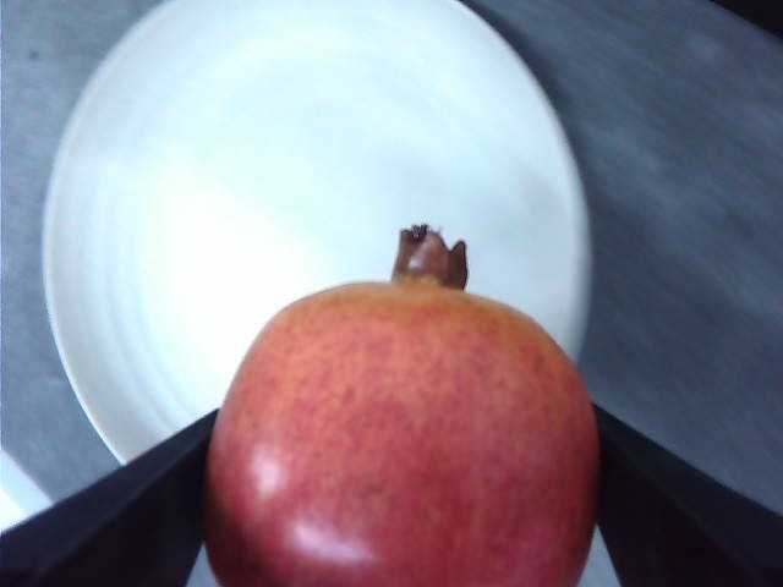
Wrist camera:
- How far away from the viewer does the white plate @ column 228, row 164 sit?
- roughly 0.226 m
